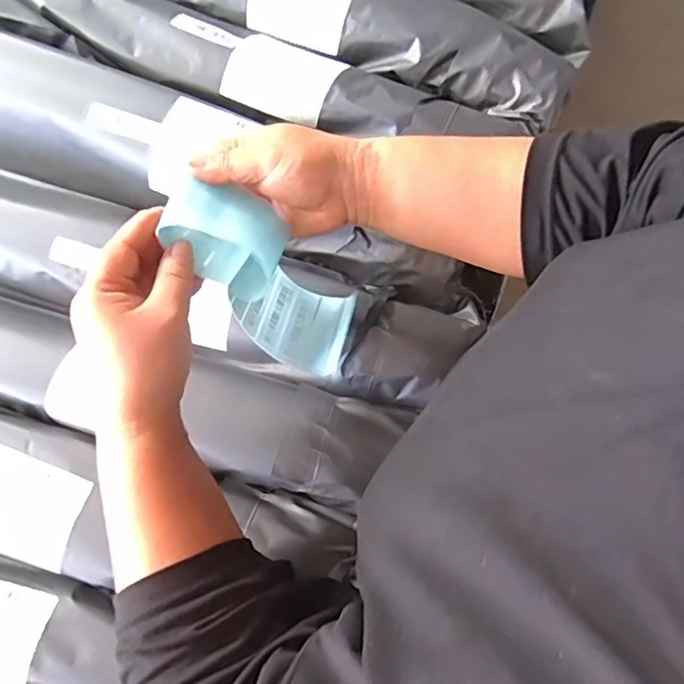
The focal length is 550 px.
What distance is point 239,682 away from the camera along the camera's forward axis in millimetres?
306

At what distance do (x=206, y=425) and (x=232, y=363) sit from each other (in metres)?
0.07

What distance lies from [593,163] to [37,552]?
518mm

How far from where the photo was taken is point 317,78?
55.0cm

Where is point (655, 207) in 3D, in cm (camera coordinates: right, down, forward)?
(18.3, -7.9, 32.3)

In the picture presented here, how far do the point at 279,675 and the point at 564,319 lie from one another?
0.808 feet

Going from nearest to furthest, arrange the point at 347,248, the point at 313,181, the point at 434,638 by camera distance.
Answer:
1. the point at 434,638
2. the point at 313,181
3. the point at 347,248

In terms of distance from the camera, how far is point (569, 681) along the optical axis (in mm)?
173

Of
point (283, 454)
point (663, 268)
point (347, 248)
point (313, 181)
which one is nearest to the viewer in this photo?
point (663, 268)

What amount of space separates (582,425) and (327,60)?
0.47 metres

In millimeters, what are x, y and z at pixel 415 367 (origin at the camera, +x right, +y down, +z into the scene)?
(63, 22, 473)

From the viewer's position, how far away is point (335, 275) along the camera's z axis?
53.6 cm

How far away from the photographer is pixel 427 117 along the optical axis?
0.52 metres

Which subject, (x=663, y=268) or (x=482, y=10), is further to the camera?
(x=482, y=10)

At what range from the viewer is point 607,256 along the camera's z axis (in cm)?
30.3

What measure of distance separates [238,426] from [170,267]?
170 mm

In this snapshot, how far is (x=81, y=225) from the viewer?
20.15 inches

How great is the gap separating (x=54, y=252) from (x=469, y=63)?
43.6cm

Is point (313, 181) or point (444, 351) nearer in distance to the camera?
point (313, 181)

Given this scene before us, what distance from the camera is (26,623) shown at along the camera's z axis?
0.45 metres

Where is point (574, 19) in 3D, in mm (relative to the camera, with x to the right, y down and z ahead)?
(244, -338, 579)

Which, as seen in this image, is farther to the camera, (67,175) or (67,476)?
(67,175)

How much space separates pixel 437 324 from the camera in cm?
48.7
